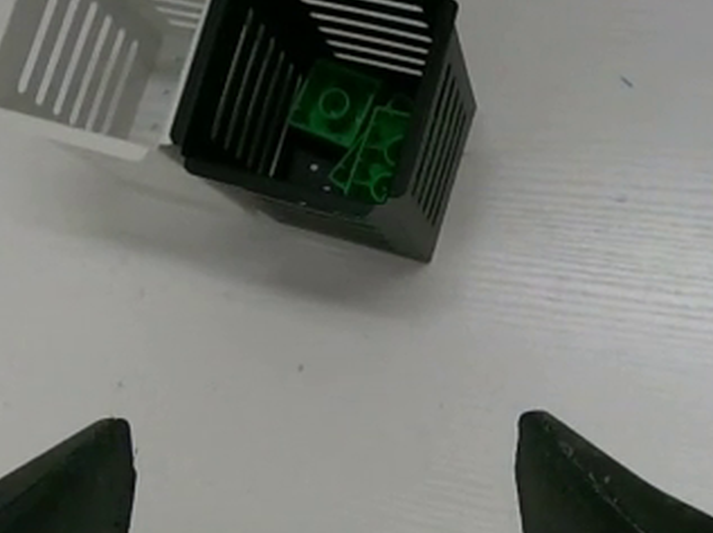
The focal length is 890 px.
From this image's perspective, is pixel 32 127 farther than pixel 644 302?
No

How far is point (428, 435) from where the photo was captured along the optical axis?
0.374 meters

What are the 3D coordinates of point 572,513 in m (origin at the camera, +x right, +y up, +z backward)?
(0.027, -0.031, -0.108)

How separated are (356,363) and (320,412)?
2.7 centimetres

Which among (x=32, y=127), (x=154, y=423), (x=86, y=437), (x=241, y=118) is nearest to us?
(x=86, y=437)

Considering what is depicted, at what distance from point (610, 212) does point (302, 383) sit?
151mm

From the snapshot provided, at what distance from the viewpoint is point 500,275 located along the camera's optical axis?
38.0cm

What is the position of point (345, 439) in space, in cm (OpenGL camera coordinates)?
(-0.5, -7.5, -38.1)

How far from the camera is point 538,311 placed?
0.373 metres

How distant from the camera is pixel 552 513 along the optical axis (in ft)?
0.393

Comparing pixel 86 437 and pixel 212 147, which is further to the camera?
pixel 212 147

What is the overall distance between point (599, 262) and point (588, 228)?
0.015m

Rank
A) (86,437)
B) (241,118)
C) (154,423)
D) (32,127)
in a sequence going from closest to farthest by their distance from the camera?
(86,437)
(32,127)
(241,118)
(154,423)

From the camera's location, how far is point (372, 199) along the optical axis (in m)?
0.359

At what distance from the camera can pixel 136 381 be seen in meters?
0.408

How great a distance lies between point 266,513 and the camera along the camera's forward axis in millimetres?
383

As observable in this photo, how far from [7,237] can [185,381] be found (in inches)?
4.69

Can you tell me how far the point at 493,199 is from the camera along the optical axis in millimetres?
386

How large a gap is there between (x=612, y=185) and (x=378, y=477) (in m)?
0.158

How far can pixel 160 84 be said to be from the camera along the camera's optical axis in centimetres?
43.0

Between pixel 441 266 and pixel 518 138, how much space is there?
0.065 m

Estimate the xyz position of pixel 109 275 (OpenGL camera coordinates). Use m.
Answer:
(-0.117, -0.005, -0.420)

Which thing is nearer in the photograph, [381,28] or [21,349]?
[381,28]
